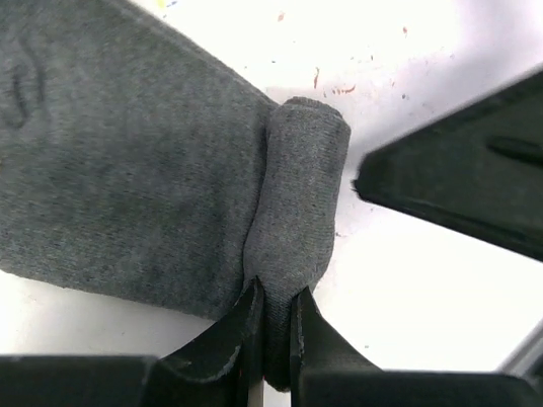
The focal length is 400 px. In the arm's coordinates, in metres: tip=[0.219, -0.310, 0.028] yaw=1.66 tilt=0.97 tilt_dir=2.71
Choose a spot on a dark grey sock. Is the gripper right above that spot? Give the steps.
Dark grey sock: pixel (128, 180)
Going straight down, the gripper lands at: (257, 283)
Gap right in the image ≈ -0.051 m
Gap up in the image ≈ 0.039 m
Image right, in the arm's axes = (cos(yaw), sin(yaw)) = (cos(1.66), sin(1.66)) = (-0.089, 0.996)
Image up, in the arm's axes = (-sin(yaw), cos(yaw)) = (-0.996, -0.089)
Move = gap right * image right + gap up * image up = -0.051 * (-0.089, 0.996) + 0.039 * (-0.996, -0.089) = (-0.034, -0.054) m
Target = tip + move = (0.219, -0.310) + (-0.034, -0.054) = (0.185, -0.364) m
Length of the move = sqrt((-0.034)^2 + (-0.054)^2) = 0.064 m
Lined up (within 0.02 m)? 0.064 >= 0.02, so no
